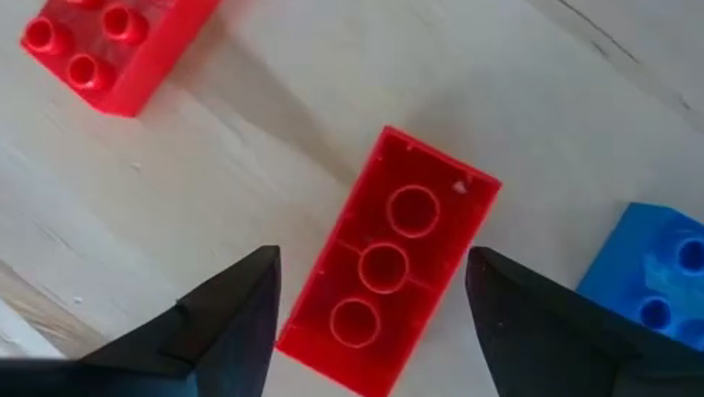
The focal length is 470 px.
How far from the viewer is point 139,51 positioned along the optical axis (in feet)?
0.404

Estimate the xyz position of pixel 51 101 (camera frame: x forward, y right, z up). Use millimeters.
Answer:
(148, -98, 31)

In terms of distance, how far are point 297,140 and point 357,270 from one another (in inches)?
1.80

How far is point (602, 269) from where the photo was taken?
127 millimetres

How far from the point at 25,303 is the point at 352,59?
0.134 meters

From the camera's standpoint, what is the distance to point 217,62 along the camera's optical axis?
0.141 m

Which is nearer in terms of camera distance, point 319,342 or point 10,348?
point 319,342

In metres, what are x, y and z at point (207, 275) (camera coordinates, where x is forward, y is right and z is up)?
(0.145, -0.045, -0.024)

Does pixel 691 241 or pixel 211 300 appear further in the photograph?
pixel 691 241

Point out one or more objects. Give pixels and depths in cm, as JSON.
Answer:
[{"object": "red block", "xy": [387, 264], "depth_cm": 11.6}]

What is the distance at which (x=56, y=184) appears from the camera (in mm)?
149

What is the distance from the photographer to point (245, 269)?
9.0cm

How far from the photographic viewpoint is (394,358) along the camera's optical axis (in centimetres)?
11.7

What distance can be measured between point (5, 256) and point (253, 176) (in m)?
0.091

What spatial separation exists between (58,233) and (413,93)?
0.402 feet

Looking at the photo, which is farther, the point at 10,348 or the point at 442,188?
the point at 10,348

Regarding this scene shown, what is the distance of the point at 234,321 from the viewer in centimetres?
7.0

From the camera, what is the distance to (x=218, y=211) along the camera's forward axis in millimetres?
144
